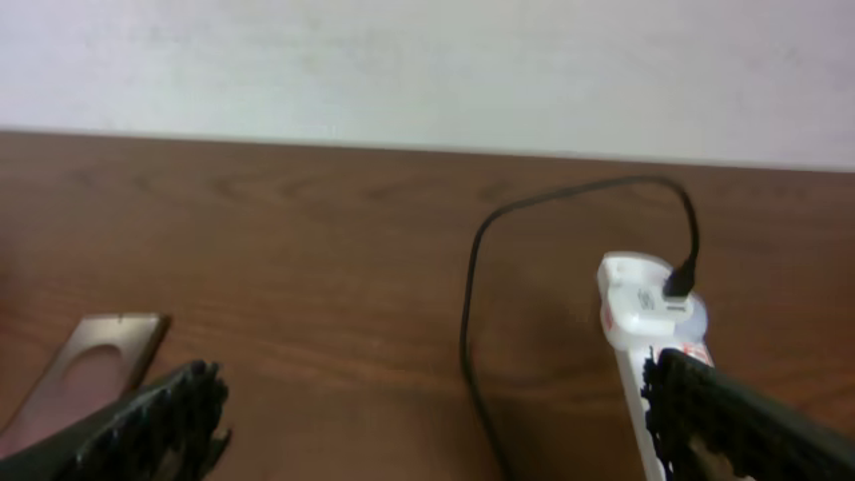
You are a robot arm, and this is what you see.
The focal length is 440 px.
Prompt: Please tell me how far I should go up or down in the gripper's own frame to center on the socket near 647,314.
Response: Down: 11.0 centimetres

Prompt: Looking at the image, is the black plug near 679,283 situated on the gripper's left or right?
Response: right

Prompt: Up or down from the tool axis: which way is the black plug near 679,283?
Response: Down

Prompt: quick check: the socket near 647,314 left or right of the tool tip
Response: right

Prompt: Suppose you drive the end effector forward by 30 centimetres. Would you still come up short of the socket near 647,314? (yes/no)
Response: No

